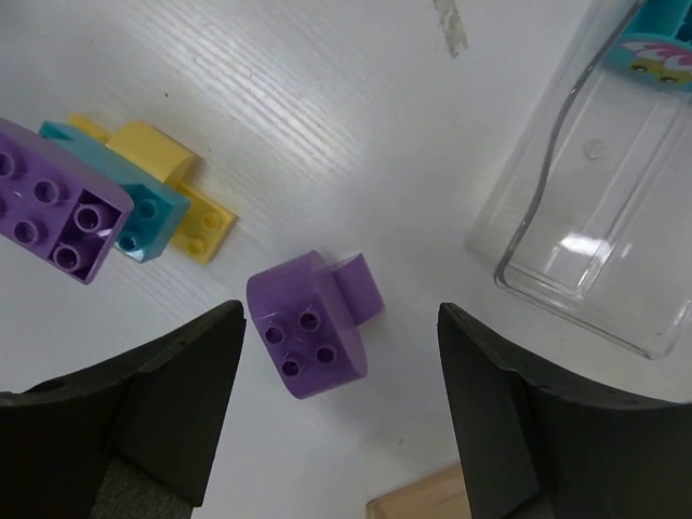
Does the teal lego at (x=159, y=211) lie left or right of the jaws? Left.
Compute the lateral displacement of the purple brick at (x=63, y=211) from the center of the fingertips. 9.3 cm to the left.
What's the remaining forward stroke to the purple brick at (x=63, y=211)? Roughly 2.1 cm.
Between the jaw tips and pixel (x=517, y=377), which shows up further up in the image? The jaw tips.
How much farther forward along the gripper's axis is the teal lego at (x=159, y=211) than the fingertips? Roughly 4.8 cm.
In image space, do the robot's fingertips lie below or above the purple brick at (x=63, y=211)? Below.
